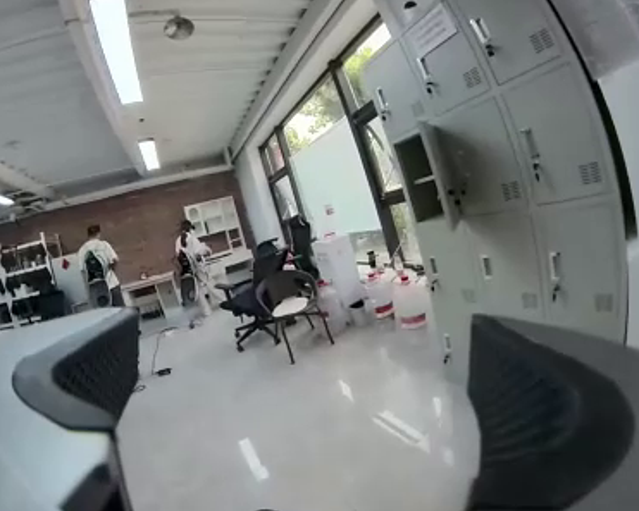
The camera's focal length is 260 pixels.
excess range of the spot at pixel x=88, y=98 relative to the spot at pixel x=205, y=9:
0.44 m
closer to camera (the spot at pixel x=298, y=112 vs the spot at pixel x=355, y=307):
the spot at pixel x=355, y=307
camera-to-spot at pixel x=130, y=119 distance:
2.36 m
